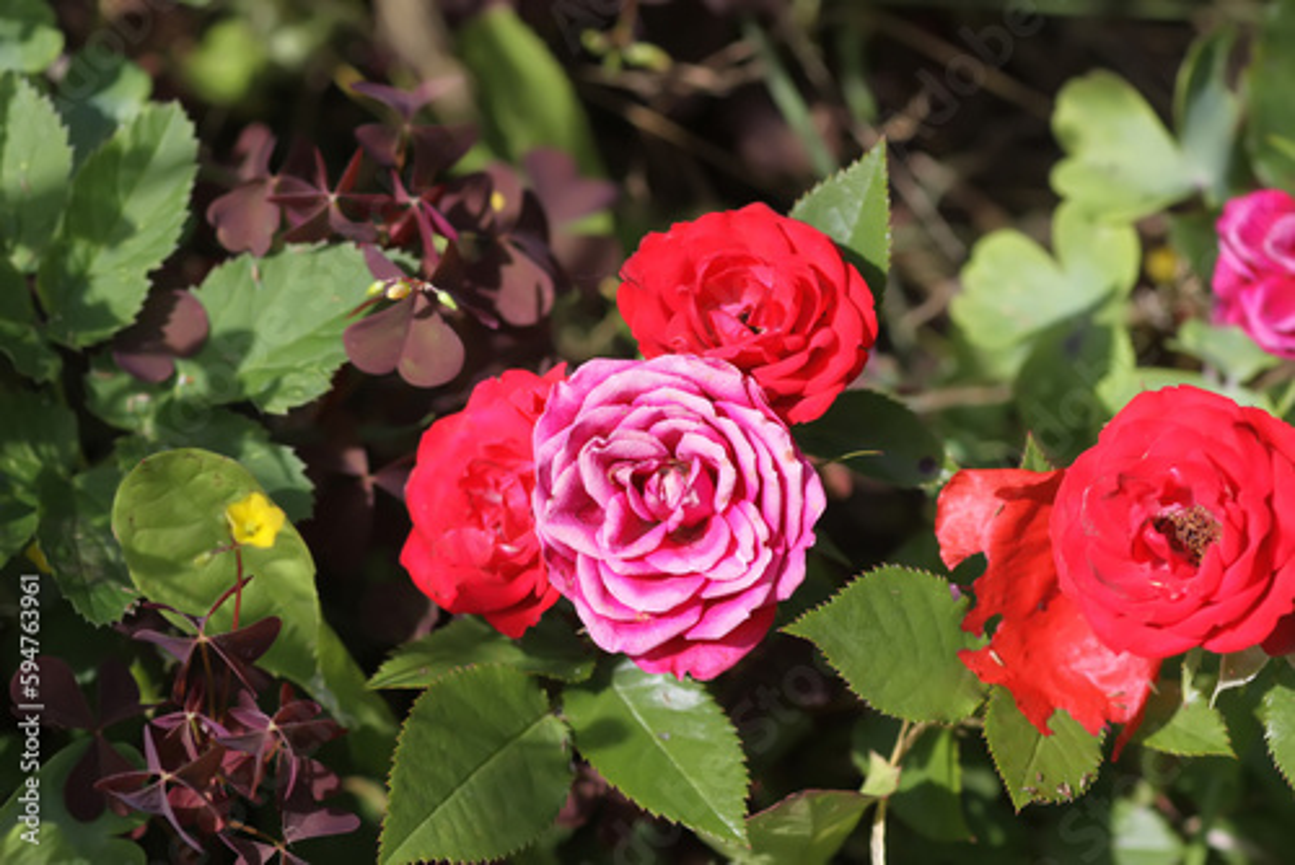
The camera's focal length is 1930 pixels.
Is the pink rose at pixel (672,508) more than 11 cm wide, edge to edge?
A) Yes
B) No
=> B) No
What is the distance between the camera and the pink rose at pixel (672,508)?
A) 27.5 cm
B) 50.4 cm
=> A) 27.5 cm
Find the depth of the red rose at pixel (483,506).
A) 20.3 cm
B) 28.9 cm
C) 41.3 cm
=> B) 28.9 cm
